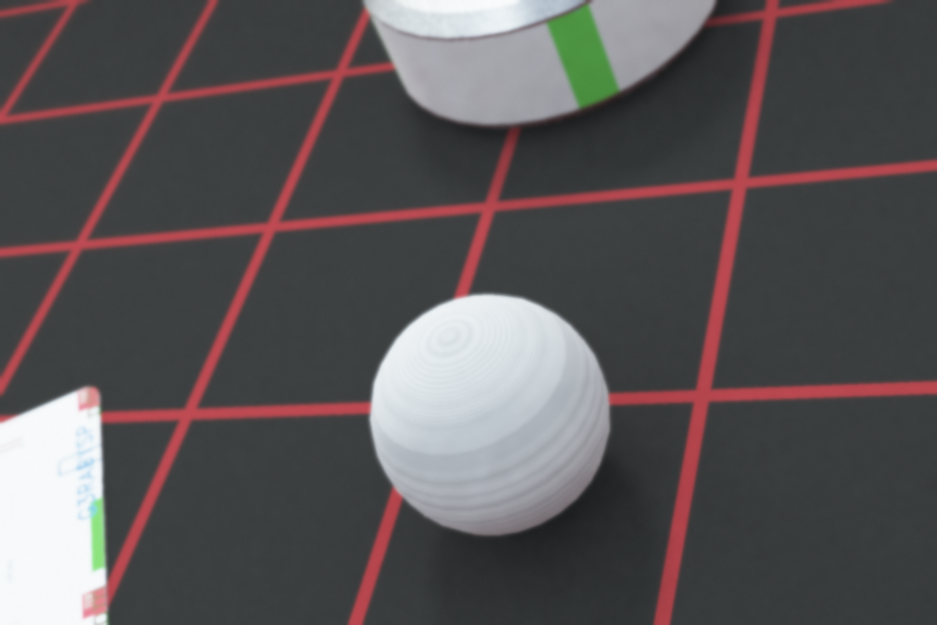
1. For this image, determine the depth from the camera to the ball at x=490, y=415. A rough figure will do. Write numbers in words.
Ten inches.
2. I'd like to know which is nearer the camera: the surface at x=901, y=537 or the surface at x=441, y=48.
The surface at x=901, y=537.
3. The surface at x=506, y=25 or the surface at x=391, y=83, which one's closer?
The surface at x=506, y=25.
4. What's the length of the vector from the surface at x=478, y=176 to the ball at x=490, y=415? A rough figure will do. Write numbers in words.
Five inches.
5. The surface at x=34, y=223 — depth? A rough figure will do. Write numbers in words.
Sixteen inches.
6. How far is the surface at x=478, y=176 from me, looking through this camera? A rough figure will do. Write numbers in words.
Fourteen inches.
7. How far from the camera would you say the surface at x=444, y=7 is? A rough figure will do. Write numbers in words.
Fourteen inches.
